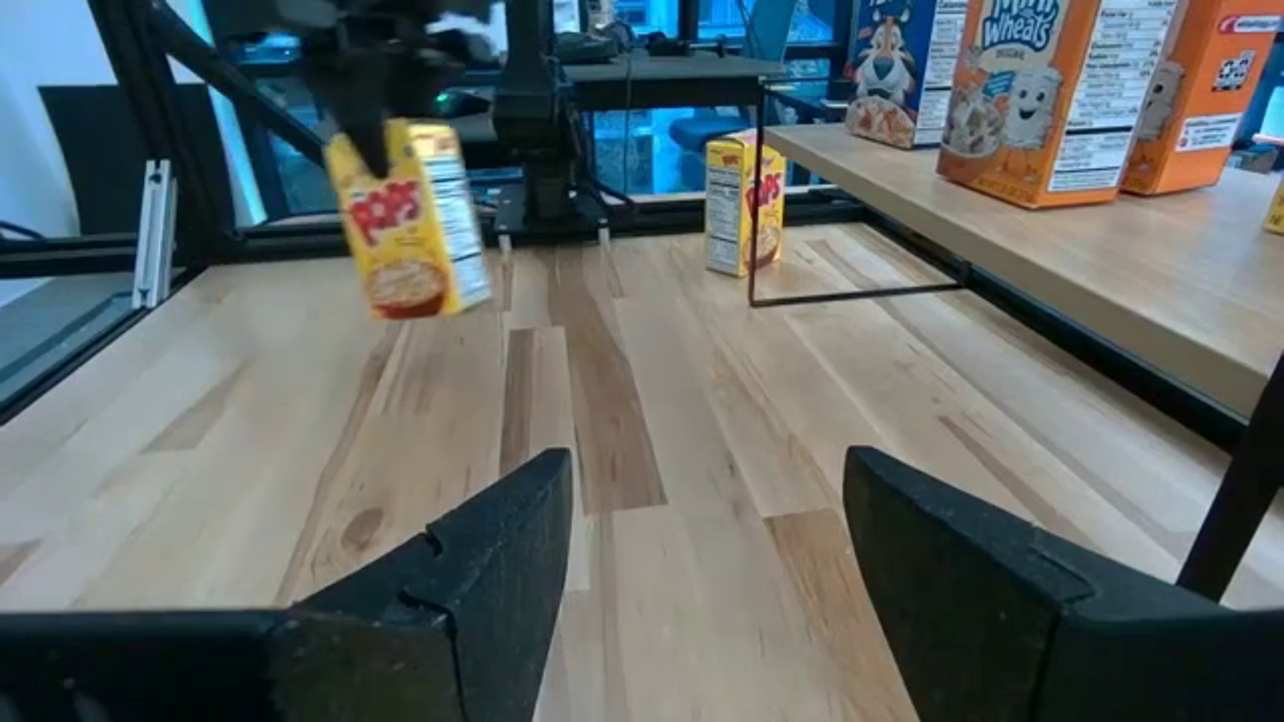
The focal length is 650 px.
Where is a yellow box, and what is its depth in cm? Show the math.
Pixel: (733, 197)
Edge pixels: (746, 131), (746, 271)
Size in pixels = 271 - 131 = 140 px
Actual size ≈ 12.7 cm
Depth = focal length · actual size / size in pixels = 650 · 12.7 / 140 = 59.0 cm
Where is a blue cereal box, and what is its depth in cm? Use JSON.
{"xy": [879, 67], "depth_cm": 40.9}
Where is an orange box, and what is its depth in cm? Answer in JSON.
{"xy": [1184, 123], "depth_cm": 27.4}
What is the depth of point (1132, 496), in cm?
33.9
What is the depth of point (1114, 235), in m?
0.25
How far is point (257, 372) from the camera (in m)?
0.47
